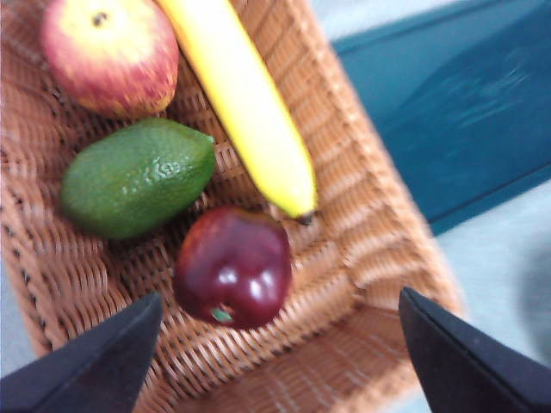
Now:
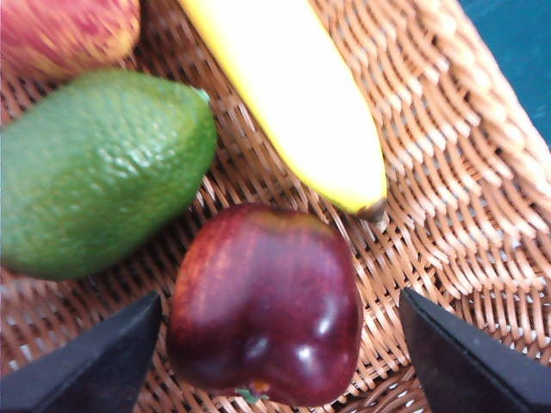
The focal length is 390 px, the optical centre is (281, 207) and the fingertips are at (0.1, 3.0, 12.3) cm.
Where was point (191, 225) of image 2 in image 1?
[189, 220]
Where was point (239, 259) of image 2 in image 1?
[224, 229]
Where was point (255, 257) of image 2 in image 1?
[232, 229]
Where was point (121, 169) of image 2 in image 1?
[163, 172]
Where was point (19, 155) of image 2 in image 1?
[108, 157]
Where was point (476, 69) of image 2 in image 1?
[364, 143]
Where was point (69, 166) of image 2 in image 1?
[136, 166]
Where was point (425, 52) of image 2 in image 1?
[339, 131]
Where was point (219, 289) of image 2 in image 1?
[212, 245]
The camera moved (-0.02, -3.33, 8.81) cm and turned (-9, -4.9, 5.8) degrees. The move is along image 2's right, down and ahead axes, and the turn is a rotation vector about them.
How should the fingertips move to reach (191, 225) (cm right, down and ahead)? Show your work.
Match in image 1: (189, 220)
Lens distortion: small
Corrected for the turn = (189, 220) rotated by (9, 4.9, -5.8) degrees = (222, 166)
Disparity in y = 166 - 225 = -59 px
Pixels from centre = 166 - 207 = -41 px
Depth = (focal length * move down - pixels from centre * move ahead) / disparity = (390 * (-3.33) - (-41) * 8.81) / (-59) = (-1298.7 - (-361.21)) / (-59) = -937.49 / (-59) = 15.9 cm
Right of the camera = (x - centre x) * depth / focal length = (191 - 281) * 15.9 / 390 = -3.7 cm
Down from the camera = (y - centre y) * depth / focal length = (225 - 207) * 15.9 / 390 = 0.7 cm
Offset = (right, down, depth) - fingertips = (-3.7, 0.7, 15.9) - (0.1, 3.0, 12.3) = (-3.8, -2.3, 3.6) cm
Is that point where the fingertips would close? no
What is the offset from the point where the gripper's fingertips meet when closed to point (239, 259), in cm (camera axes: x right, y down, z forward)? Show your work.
Match in image 1: (224, 229)
Lens distortion: small
Corrected for the turn = (224, 229) rotated by (9, 4.9, -5.8) degrees = (257, 172)
Disparity in y = 172 - 259 = -87 px
Pixels from centre = 172 - 207 = -35 px
Depth = (focal length * move down - pixels from centre * move ahead) / disparity = (390 * (-3.33) - (-35) * 8.81) / (-87) = (-1298.7 - (-308.35)) / (-87) = -990.35 / (-87) = 11.4 cm
Right of the camera = (x - centre x) * depth / focal length = (239 - 281) * 11.4 / 390 = -1.2 cm
Down from the camera = (y - centre y) * depth / focal length = (259 - 207) * 11.4 / 390 = 1.5 cm
Offset = (right, down, depth) - fingertips = (-1.2, 1.5, 11.4) - (0.1, 3.0, 12.3) = (-1.3, -1.5, -0.9) cm
Is that point where the fingertips would close? maybe
